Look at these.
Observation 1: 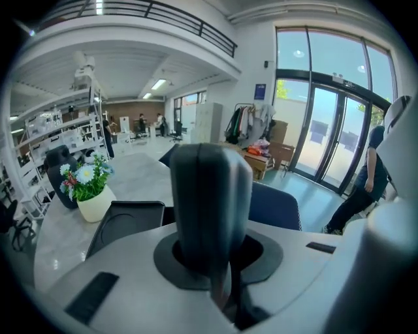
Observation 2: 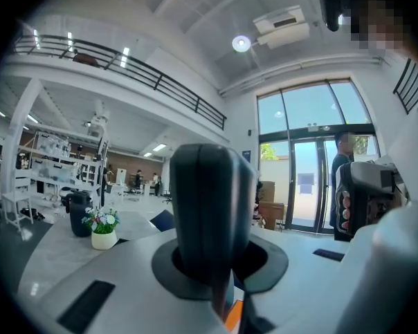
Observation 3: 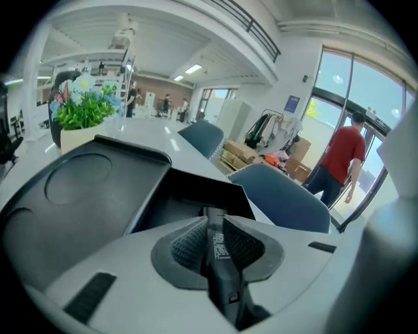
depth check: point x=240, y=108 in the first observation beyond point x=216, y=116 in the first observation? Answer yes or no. No.
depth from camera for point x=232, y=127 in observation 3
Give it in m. Approximately 3.3 meters.
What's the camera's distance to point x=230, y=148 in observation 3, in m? Approximately 2.0 meters.
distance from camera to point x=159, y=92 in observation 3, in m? Approximately 4.9 meters.
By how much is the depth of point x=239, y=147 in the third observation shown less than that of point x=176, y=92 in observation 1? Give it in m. 2.9 meters.
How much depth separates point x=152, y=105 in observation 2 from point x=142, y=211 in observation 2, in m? Approximately 1.6 meters.
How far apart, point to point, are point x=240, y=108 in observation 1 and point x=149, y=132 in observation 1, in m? Approximately 6.2 meters.
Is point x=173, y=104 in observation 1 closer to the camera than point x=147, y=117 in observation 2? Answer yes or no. No.
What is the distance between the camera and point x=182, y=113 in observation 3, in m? Approximately 6.3 meters.
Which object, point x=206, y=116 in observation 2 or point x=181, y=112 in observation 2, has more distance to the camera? Point x=206, y=116 in observation 2.
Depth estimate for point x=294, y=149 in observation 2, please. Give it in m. Approximately 2.5 meters.
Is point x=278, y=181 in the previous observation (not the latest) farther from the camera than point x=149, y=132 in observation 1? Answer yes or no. No.
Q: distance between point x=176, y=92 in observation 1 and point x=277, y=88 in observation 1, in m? Approximately 5.3 meters.
